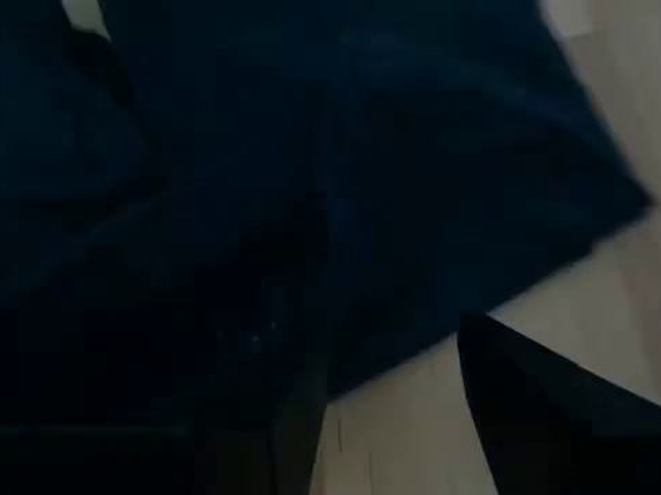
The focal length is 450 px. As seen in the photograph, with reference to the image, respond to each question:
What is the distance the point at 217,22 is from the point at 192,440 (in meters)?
0.19

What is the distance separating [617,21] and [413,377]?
156 millimetres

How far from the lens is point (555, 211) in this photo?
15.2cm

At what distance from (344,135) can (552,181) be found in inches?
3.02

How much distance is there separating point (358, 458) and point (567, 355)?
0.07m

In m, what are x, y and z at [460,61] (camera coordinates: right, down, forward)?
(0.051, -0.073, 0.174)

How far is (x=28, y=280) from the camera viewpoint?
16.2 cm

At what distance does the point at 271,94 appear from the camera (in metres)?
0.17

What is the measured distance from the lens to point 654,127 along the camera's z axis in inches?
6.08

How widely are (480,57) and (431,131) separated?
0.04 metres

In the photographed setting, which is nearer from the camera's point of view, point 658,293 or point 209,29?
point 658,293

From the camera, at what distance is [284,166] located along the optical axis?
0.541 feet

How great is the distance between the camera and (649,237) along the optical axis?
145mm

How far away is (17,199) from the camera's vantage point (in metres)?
0.17

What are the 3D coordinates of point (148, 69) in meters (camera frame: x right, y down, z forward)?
(-0.073, -0.071, 0.182)

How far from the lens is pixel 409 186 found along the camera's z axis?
16.0 centimetres

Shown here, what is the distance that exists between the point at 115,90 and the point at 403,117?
0.374 feet

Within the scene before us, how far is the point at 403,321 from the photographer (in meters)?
0.15

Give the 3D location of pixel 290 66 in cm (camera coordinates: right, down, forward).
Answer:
(-1.6, -7.1, 17.8)

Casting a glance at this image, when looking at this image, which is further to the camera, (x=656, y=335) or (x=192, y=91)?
(x=192, y=91)
